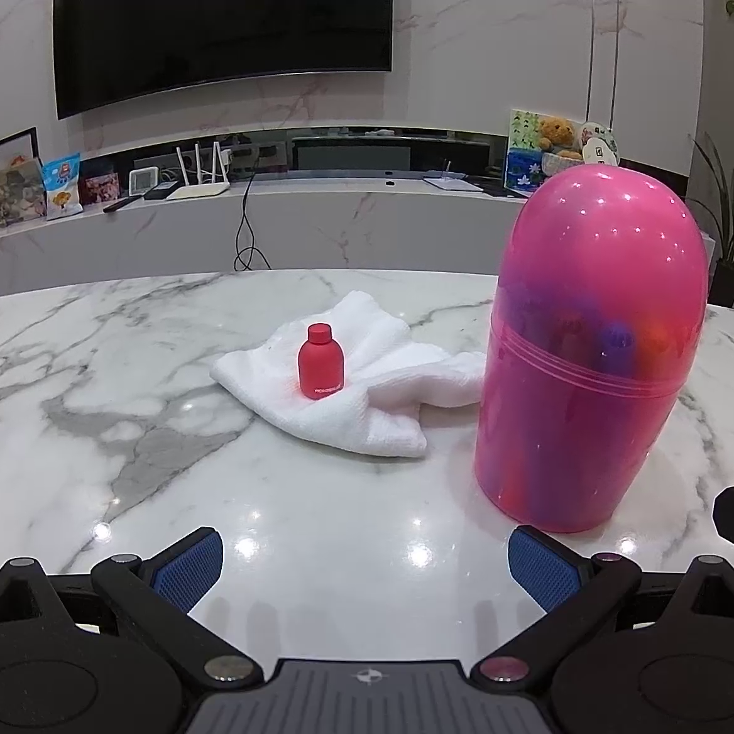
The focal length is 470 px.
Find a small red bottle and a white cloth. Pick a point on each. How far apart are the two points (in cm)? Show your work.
Small red bottle: pixel (320, 369), depth ~ 25.8 cm
White cloth: pixel (366, 390), depth ~ 23.7 cm
Gap across the image ~ 2.9 cm
Depth gap = 25.8 - 23.7 = 2.1 cm
Distance = sqrt(gap across the image**2 + depth gap**2) = sqrt(2.9**2 + 2.1**2) = 3.6 cm
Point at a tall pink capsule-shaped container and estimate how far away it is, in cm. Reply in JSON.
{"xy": [586, 352], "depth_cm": 14.7}
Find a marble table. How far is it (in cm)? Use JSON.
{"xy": [52, 409], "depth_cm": 27.2}
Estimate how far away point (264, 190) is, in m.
1.291
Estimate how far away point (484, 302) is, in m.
0.399
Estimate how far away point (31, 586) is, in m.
0.075
